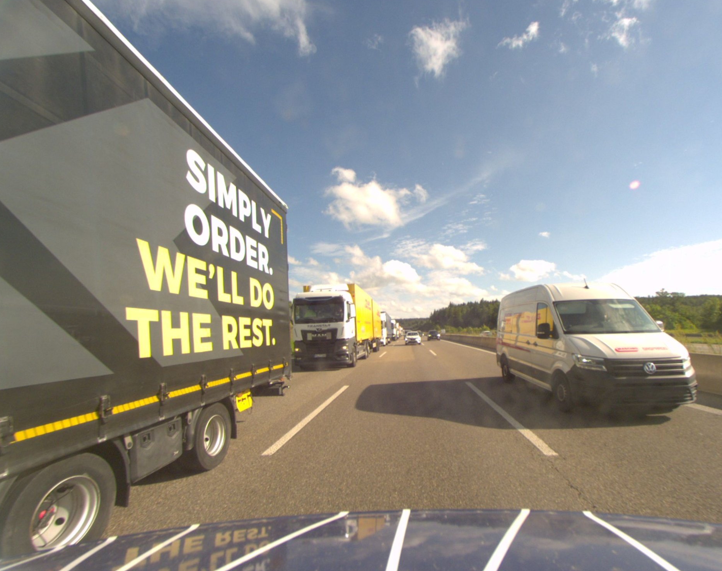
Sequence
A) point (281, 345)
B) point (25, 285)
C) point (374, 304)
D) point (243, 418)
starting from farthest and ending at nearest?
point (374, 304) → point (281, 345) → point (243, 418) → point (25, 285)

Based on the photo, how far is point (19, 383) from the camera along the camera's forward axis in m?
2.23

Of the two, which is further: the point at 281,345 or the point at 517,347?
the point at 517,347

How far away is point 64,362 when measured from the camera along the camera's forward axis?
2.56 metres

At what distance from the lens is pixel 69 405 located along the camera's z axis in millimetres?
2520

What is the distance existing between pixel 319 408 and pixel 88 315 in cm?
592

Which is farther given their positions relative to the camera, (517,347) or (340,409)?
(517,347)

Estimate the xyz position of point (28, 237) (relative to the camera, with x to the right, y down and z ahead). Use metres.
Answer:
(-1.93, -0.26, 2.42)

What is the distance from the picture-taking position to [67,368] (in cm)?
247

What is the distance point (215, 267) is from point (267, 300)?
160cm

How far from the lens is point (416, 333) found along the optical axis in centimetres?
4264

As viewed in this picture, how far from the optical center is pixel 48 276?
248 centimetres

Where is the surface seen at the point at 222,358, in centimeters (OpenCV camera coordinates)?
(-164, 90, 442)

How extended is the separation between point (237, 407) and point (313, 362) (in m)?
10.4

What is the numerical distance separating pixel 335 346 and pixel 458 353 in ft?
35.8

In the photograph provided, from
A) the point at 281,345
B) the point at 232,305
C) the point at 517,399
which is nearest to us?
the point at 232,305

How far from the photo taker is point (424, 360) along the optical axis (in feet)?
62.7

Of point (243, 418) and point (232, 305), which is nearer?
point (232, 305)

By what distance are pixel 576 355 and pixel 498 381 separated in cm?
439

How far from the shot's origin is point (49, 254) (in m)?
2.54

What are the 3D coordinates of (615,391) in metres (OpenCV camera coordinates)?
(4.67, 1.92, 5.72)

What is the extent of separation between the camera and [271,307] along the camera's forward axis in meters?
5.98

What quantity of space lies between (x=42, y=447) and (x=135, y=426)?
2.60 ft
